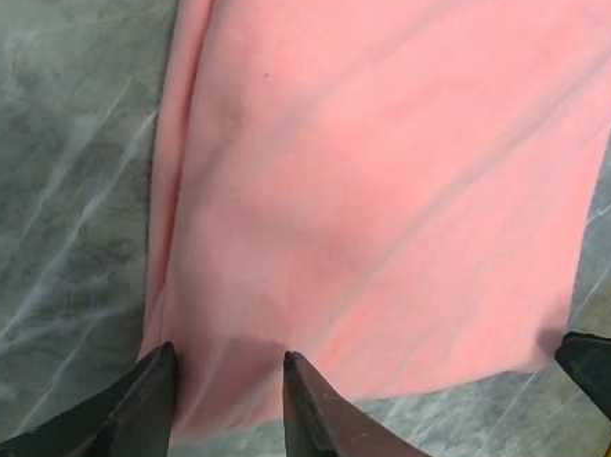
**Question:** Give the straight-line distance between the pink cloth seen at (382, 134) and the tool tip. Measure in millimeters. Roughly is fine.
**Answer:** 87 millimetres

